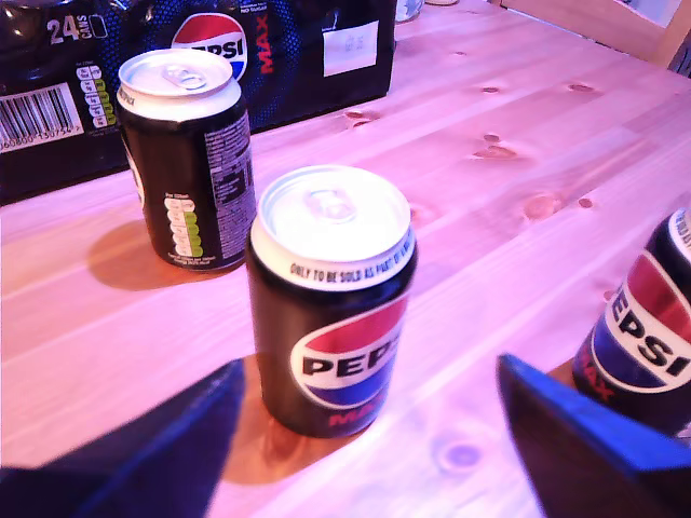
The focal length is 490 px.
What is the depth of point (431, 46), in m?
0.61
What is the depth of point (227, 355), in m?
0.26
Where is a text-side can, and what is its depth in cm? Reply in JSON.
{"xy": [648, 325], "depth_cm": 20.2}
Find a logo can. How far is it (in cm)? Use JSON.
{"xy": [329, 303], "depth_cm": 16.2}
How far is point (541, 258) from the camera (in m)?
0.34
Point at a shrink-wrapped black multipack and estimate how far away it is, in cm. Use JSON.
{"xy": [65, 97], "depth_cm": 32.0}
